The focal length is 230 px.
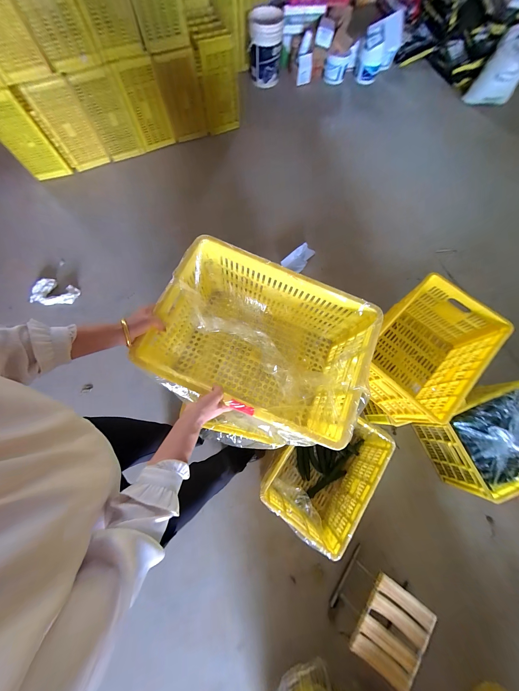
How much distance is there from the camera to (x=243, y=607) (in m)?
1.028

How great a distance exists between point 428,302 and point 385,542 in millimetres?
1113

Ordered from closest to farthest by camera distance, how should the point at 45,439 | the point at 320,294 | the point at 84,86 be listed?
1. the point at 45,439
2. the point at 320,294
3. the point at 84,86

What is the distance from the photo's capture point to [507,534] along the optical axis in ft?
3.237

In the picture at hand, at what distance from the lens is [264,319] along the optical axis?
33.74 inches

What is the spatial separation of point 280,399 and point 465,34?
2.103 m

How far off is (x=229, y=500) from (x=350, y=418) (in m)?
0.962

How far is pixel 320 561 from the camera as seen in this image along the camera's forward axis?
1066mm

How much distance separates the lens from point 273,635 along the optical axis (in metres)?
0.979

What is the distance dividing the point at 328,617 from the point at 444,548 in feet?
1.915

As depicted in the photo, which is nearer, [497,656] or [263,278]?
[263,278]

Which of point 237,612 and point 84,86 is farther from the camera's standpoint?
point 84,86

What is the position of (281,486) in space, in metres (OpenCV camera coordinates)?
(0.100, 0.641, 1.064)

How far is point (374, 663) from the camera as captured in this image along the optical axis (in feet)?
2.665

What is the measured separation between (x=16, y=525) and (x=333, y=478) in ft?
4.089

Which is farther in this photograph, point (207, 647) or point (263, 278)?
point (207, 647)

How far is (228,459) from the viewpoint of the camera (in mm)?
953

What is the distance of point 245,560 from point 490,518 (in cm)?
111.3

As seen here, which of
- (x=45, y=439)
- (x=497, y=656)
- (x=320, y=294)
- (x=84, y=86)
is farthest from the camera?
(x=84, y=86)

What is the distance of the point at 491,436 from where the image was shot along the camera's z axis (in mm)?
922

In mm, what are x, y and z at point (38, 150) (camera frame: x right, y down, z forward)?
(-1432, -1270, 1470)

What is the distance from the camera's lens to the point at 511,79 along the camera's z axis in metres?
1.197

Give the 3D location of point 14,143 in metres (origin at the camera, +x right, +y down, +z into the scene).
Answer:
(-1.492, -1.240, 1.383)
